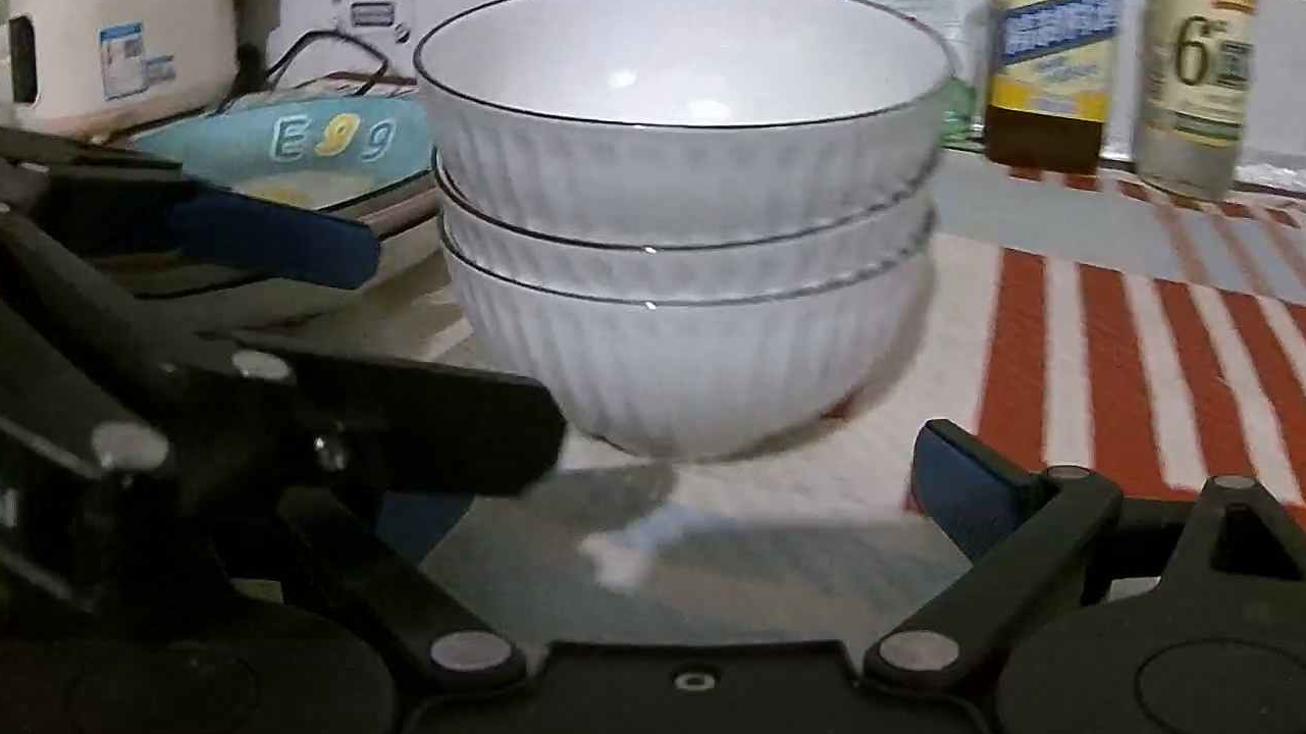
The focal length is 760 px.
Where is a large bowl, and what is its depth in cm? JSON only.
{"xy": [730, 104], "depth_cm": 21.7}
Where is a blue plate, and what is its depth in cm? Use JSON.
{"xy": [305, 150], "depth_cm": 34.7}
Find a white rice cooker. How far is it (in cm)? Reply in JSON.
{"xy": [123, 12], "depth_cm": 52.9}
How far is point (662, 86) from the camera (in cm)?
21.7
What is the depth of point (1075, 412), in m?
0.194
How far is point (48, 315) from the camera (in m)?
0.068
